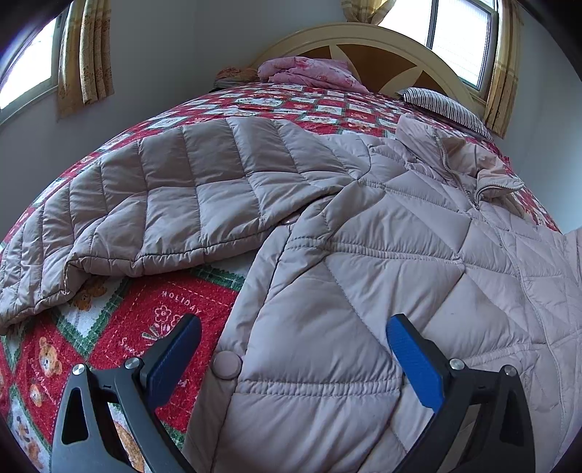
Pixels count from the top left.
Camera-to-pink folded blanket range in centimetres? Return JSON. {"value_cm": 90.3}
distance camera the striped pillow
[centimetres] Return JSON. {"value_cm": 87.5}
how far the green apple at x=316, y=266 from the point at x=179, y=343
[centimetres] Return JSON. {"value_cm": null}
